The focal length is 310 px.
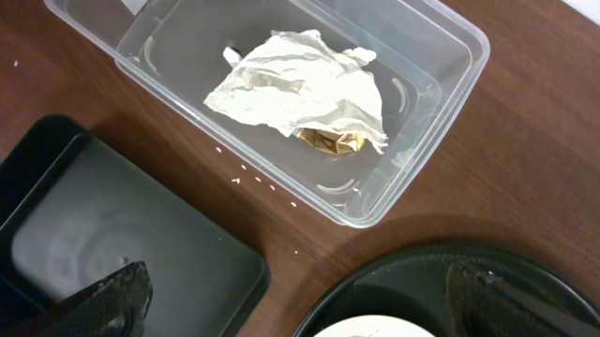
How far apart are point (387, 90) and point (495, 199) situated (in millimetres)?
167

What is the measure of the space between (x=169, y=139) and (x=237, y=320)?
20.3 centimetres

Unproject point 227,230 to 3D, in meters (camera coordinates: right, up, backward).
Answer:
(-0.078, -0.065, -0.320)

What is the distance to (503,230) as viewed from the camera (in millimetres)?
324

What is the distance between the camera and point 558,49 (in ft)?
1.155

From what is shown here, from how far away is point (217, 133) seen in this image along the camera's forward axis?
0.329 m

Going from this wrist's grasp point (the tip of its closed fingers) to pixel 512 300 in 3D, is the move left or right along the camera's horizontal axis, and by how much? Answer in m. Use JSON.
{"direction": "right", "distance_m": 0.049}

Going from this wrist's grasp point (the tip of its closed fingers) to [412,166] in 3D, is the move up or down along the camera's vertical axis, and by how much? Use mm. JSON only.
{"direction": "up", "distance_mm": 36}

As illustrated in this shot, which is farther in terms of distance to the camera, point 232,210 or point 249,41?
point 249,41

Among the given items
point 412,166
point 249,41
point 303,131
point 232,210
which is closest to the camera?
point 412,166

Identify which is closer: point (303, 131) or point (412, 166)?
point (412, 166)

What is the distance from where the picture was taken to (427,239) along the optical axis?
32.2 centimetres

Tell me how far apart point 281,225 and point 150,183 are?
0.482ft

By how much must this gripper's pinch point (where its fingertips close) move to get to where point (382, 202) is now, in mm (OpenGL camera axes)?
(61, 9, -131)

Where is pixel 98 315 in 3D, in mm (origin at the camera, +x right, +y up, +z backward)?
(-49, -35, -73)

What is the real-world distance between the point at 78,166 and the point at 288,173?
0.741 feet

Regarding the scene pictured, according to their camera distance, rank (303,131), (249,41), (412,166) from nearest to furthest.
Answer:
1. (412,166)
2. (303,131)
3. (249,41)

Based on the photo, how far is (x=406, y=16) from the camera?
28.0 centimetres

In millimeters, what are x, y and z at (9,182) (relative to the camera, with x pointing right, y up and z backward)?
(-295, -13, -305)

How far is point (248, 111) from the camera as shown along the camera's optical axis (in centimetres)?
29.2

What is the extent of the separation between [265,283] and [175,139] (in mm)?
182

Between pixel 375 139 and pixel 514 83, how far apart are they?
19.3cm

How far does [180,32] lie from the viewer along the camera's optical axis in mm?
347

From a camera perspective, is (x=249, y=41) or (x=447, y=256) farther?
(x=249, y=41)

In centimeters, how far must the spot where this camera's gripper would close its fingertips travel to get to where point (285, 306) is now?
24.1

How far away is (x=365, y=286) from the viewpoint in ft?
1.021

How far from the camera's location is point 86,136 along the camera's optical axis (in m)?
0.329
